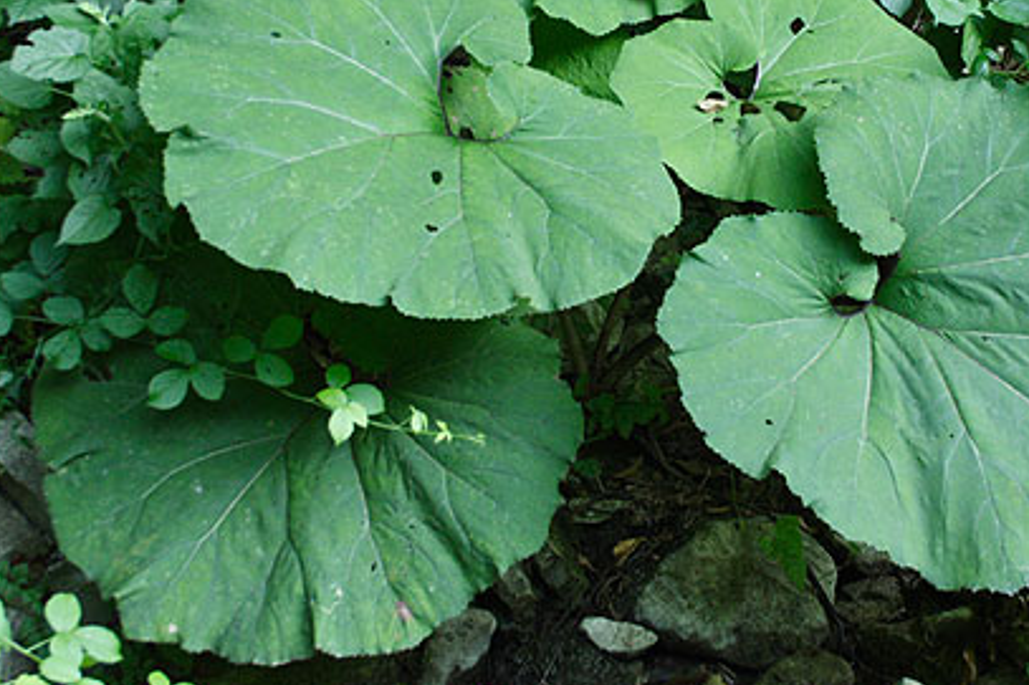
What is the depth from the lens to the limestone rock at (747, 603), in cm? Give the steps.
Edge pixels: (638, 594), (830, 594)
Real size across the view ≈ 32.0 cm
Apparent size = 830 - 638 = 192 px
Focal length ≈ 1260 px
Depth = focal length * real size / apparent size = 1260 * 32.0 / 192 = 210.0 cm
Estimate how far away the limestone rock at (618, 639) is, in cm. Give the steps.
Edge pixels: (578, 626), (657, 642)
Real size across the view ≈ 13.1 cm
Apparent size = sqrt((657 - 578)^2 + (642 - 626)^2) = 81 px
Depth = focal length * real size / apparent size = 1260 * 13.1 / 81 = 203.8 cm
